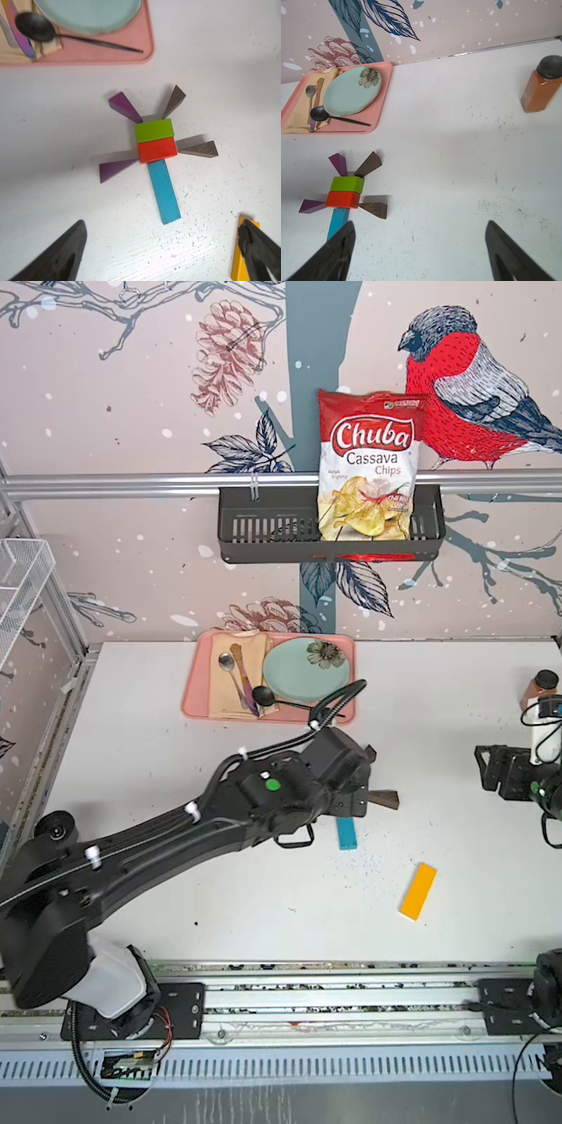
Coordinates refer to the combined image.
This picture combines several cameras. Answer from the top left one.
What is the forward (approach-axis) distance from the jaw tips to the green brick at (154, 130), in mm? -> 170
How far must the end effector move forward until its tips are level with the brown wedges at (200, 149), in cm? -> 16.3
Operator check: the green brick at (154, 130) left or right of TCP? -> left
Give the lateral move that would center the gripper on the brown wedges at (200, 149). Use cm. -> 6.3 to the right
